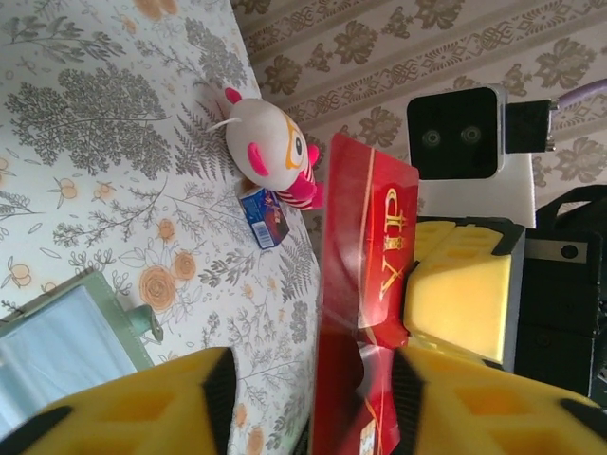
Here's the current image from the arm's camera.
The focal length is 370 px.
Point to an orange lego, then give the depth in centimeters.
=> I don't see an orange lego.
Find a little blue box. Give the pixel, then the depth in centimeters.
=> [266, 216], 46.9 cm
